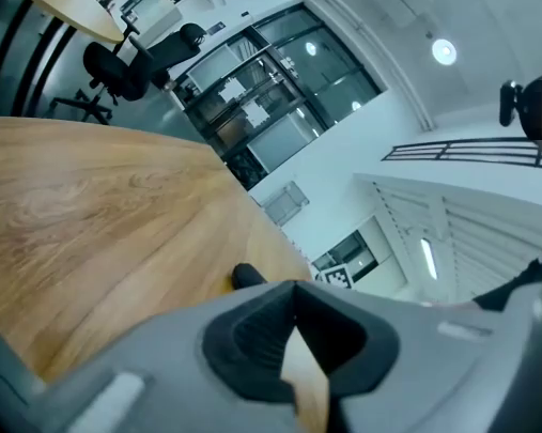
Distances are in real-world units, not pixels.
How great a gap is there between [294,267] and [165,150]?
71.7cm

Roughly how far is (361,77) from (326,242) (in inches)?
163.63

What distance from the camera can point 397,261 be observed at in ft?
13.046

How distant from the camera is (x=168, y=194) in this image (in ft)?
1.134

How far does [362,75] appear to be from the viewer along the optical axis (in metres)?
2.681

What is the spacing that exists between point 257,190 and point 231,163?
770 millimetres

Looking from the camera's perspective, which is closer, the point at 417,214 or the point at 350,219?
the point at 417,214

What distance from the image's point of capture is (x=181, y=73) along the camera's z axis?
2709 mm

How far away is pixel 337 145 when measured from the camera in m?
2.974

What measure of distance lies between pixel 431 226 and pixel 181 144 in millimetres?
3322

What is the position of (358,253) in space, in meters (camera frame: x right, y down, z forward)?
(2.434, 1.097, 4.109)

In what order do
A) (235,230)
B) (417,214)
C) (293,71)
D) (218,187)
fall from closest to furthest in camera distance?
1. (235,230)
2. (218,187)
3. (417,214)
4. (293,71)

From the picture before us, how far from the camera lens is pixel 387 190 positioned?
9.017 ft

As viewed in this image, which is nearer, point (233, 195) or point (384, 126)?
point (233, 195)

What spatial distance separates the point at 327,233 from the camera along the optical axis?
3.491 meters

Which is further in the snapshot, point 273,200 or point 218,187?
point 273,200

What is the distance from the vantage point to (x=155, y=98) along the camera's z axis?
2152mm

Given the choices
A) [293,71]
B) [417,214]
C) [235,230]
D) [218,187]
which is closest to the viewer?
[235,230]

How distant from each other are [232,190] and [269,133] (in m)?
3.075

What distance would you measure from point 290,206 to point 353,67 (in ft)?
12.384

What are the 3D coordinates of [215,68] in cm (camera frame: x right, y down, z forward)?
(-140.0, -337.8, 281.9)

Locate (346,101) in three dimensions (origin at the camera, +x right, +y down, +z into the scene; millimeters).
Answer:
(1721, -2680, 2934)

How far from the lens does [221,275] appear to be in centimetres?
34.0
